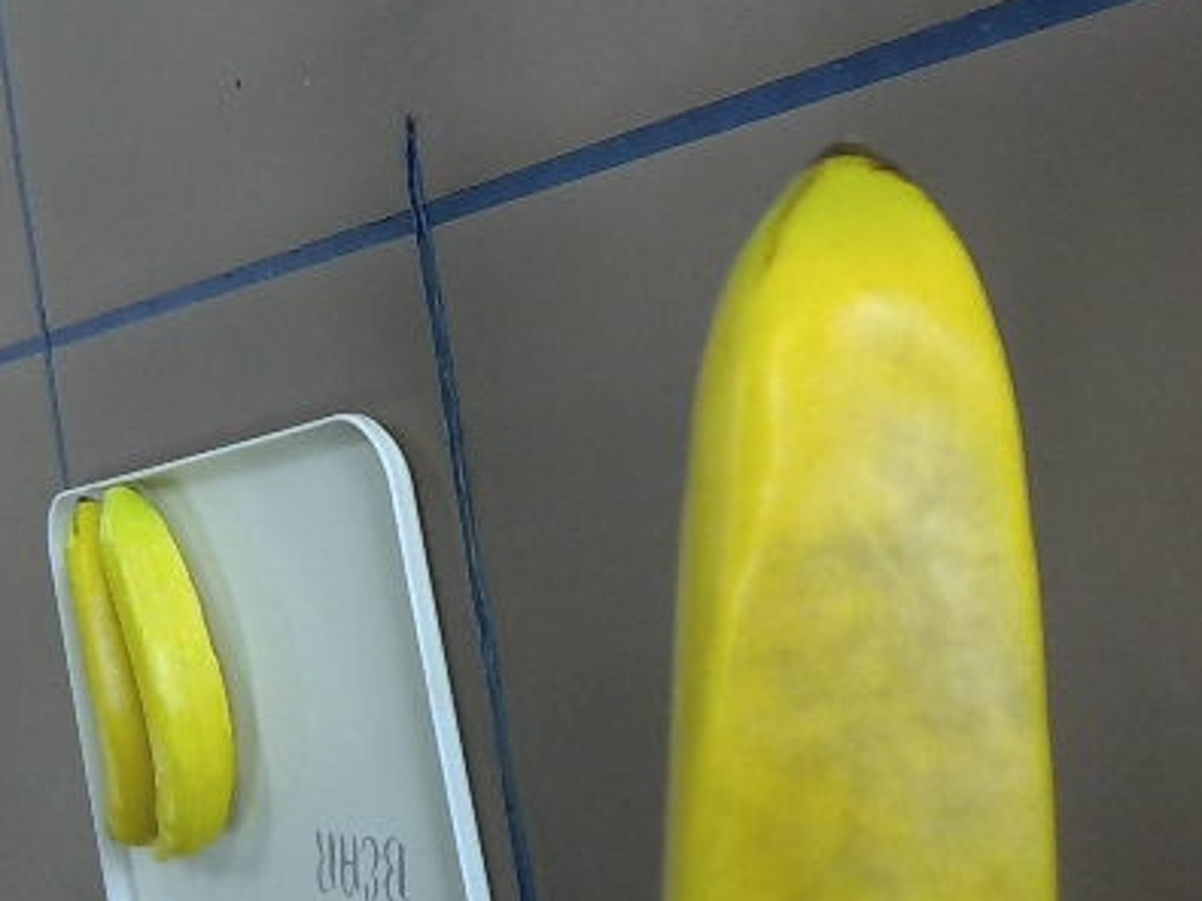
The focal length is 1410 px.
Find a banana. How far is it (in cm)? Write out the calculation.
Location: (862, 777)
Opposite edges: (680, 592), (1036, 592)
Size in pixels = 1036 - 680 = 356 px
Real size ≈ 3.6 cm
Distance from the camera = focal length * real size / size in pixels = 1410 * 3.6 / 356 = 14.3 cm
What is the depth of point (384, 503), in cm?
58.4
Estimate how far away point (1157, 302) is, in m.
0.340
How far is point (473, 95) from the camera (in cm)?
52.1
